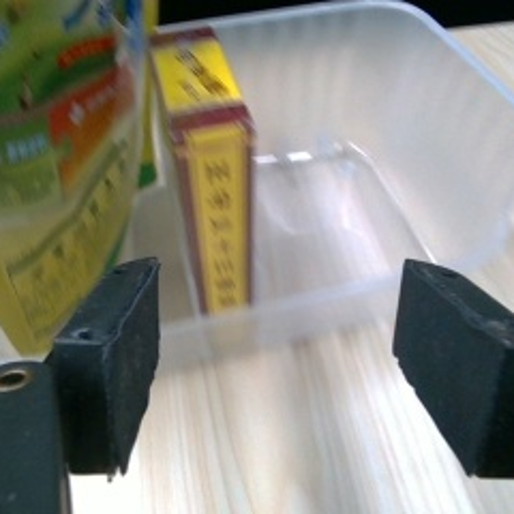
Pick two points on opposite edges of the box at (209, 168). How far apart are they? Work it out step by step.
True size ≈ 2.5 cm
Edges: (173, 177), (252, 158)
Size in pixels = sqrt((252 - 173)^2 + (177 - 158)^2) = 81 px
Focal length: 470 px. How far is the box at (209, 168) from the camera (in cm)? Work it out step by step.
Depth = focal length * true size / size in pixels = 470 * 2.5 / 81 = 14.5 cm
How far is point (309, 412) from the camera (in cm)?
20.5
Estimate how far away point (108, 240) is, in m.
0.203
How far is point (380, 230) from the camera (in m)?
0.269
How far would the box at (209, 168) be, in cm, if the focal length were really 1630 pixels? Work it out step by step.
Depth = focal length * true size / size in pixels = 1630 * 2.5 / 81 = 50.3 cm
